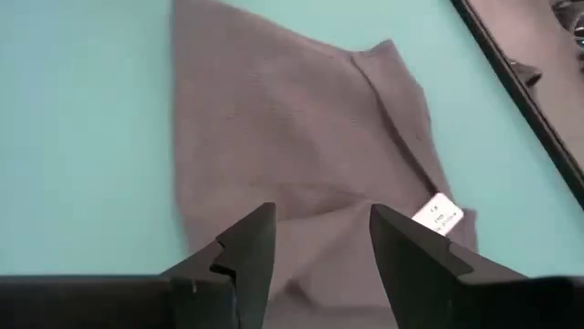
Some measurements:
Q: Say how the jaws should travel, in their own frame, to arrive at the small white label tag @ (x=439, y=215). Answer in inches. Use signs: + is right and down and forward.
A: [6.3, 4.6, 7.9]
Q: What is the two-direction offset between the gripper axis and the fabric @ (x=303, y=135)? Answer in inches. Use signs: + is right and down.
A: [0.1, 1.3]
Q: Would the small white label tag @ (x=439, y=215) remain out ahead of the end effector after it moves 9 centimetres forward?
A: Yes.
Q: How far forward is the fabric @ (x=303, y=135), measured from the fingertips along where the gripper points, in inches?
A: 9.3
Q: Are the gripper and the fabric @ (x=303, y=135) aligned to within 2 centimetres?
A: No.
